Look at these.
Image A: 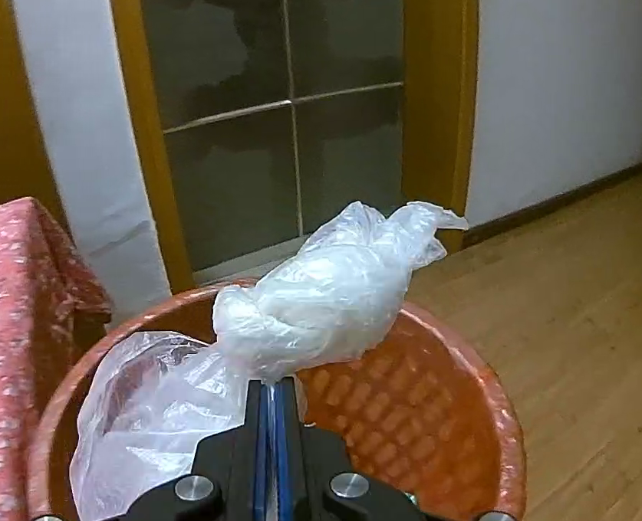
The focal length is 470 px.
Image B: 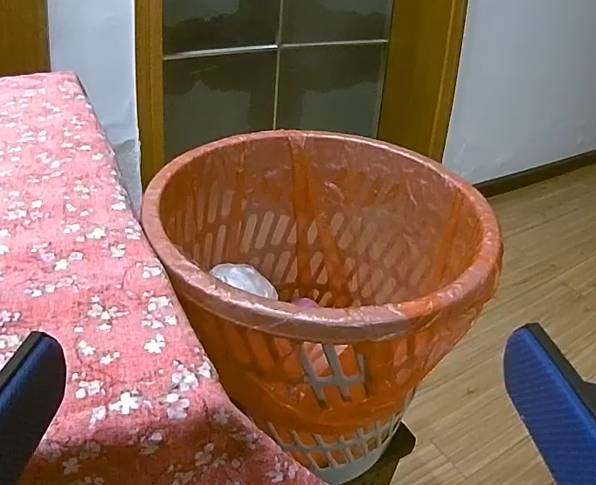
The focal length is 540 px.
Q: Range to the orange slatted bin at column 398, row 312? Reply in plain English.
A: I'd say 12.5 inches.
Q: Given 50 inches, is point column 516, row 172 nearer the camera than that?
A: no
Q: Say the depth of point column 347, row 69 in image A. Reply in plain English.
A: That's 58.6 inches.
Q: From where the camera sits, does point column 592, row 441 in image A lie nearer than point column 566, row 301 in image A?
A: yes
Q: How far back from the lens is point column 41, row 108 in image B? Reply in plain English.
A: I'd say 20.7 inches.
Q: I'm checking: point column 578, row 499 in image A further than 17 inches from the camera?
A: yes
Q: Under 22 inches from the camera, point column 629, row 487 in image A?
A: no
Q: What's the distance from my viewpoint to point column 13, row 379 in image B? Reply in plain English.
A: 3.5 inches from the camera.
